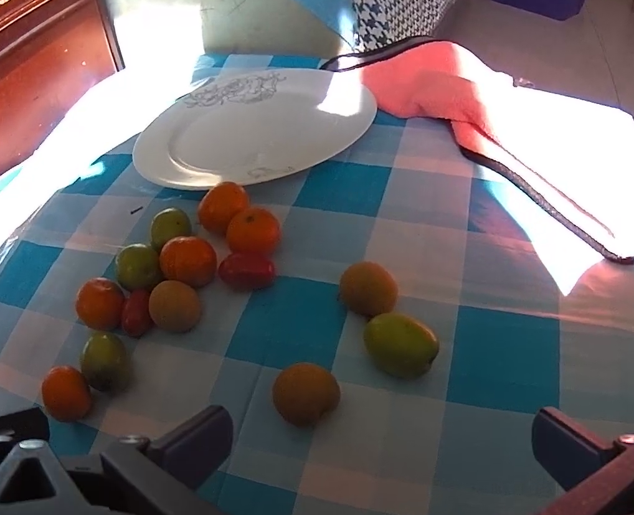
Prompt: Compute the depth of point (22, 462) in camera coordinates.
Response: I'd estimate 7.0 cm.

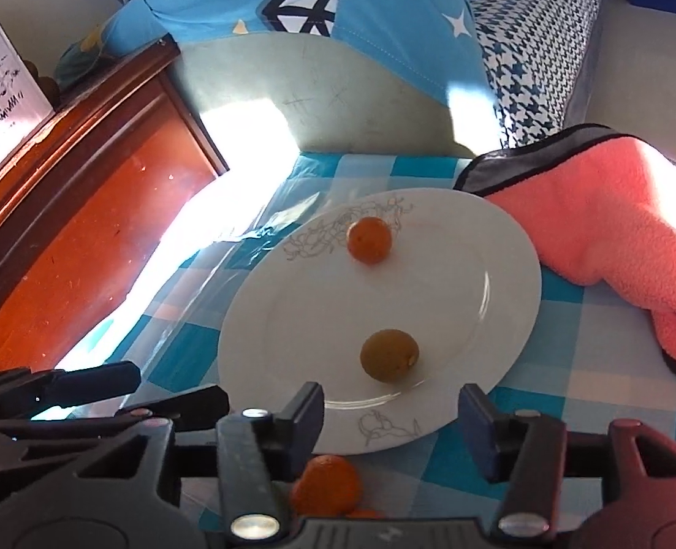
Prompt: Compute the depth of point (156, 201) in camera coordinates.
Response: I'd estimate 45.7 cm.

